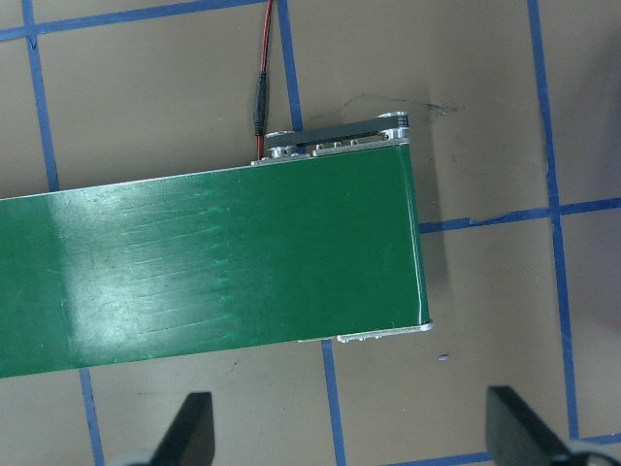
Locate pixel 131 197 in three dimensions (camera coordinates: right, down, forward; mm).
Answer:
(-152, -27, 369)

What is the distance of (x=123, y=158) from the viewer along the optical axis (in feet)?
1.412

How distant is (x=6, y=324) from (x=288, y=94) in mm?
317

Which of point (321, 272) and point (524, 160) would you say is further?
point (524, 160)

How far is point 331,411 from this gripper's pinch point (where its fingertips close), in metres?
0.312

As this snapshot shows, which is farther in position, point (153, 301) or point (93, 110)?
point (93, 110)

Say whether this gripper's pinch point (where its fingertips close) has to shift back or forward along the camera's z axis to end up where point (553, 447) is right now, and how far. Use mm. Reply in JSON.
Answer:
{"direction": "back", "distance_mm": 49}

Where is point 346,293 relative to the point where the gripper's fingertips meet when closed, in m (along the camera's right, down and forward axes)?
(0.014, -0.007, 0.212)

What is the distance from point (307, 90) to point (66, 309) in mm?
286

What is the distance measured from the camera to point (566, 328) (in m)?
0.443

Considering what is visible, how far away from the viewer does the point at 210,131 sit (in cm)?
42.9

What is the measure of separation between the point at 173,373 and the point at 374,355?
0.656ft

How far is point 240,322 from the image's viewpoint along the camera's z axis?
0.373m

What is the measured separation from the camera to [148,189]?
14.50 inches

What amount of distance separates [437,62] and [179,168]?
0.265 metres

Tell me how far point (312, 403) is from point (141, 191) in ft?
0.854

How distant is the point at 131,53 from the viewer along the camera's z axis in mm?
424

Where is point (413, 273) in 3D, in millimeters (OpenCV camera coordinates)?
(81, 36, 372)

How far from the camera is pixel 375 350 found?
44.4cm

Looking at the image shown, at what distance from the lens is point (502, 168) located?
432mm

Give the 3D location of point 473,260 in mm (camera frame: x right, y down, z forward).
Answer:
(154, 30, 438)

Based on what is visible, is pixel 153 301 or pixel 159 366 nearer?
pixel 153 301

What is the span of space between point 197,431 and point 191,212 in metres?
0.265

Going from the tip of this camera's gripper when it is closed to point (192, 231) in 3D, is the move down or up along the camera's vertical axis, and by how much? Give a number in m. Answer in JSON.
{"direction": "up", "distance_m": 0.059}

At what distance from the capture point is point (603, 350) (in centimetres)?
44.5
